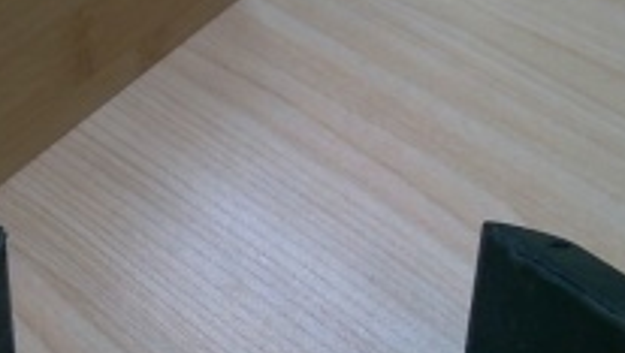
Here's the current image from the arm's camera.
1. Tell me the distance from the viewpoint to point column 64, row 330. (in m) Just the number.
0.147
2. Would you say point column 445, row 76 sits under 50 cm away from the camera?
Yes
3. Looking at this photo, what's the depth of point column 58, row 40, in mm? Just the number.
162
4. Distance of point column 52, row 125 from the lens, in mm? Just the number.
176
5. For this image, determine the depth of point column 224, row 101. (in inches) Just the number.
7.7
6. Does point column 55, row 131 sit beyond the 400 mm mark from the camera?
No
